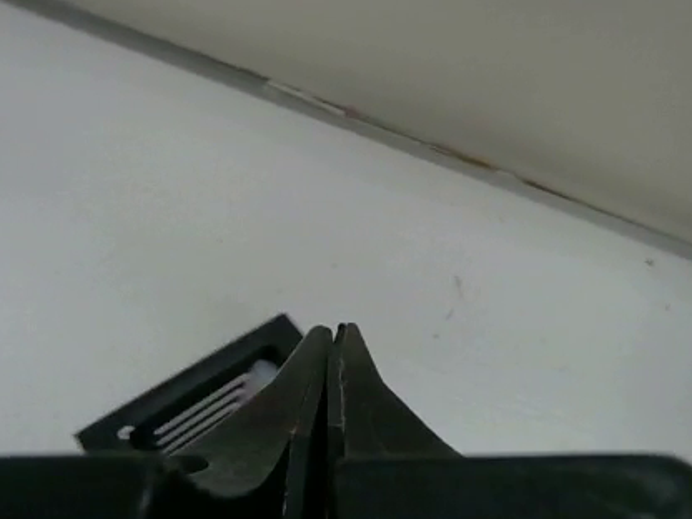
Prompt: what depth is the spot at pixel (268, 132) at
[inches] Leave out the unit.
Response: 22.7

Prompt: The spot at pixel (448, 54) is how far from the camera in inches? Leave out the unit.
Response: 21.4

Prompt: how far away is the spot at pixel (158, 188) from the camera in this shot
[inches] Leave out the unit.
Response: 20.4

